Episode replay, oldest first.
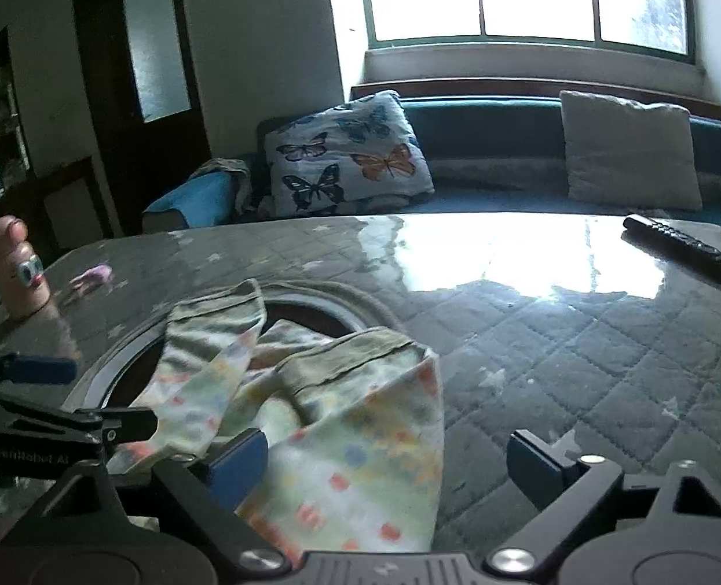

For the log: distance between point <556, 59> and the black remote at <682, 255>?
about 2.2 meters

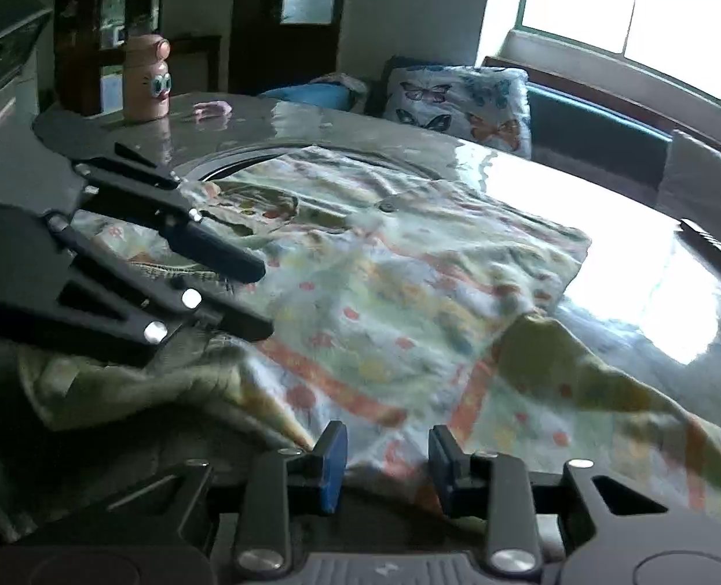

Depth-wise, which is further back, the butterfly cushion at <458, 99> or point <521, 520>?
the butterfly cushion at <458, 99>

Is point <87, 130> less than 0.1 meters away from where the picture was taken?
no

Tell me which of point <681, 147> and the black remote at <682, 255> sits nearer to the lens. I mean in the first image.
the black remote at <682, 255>

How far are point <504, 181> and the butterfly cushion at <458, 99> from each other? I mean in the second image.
about 1.3 meters

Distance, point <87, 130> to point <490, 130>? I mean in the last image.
about 1.6 meters

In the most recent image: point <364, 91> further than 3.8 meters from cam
no

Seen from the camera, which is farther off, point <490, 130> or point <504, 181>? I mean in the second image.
point <490, 130>

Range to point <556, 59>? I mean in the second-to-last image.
about 2.0 meters

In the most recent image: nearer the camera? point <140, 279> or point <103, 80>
point <140, 279>

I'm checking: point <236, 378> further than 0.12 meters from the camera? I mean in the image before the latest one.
yes

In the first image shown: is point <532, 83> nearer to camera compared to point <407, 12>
yes

